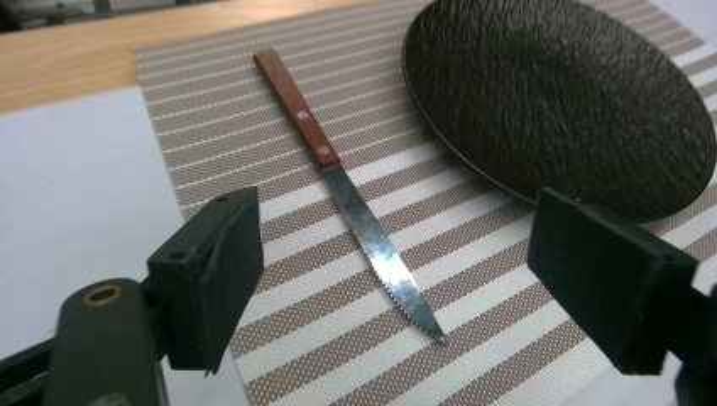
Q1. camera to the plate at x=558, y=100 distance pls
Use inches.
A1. That's 10.0 in.

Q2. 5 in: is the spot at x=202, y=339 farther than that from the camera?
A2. No

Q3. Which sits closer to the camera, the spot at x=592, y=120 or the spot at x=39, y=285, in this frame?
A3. Closer: the spot at x=39, y=285

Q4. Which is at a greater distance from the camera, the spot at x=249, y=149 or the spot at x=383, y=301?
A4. The spot at x=249, y=149 is the more distant one.

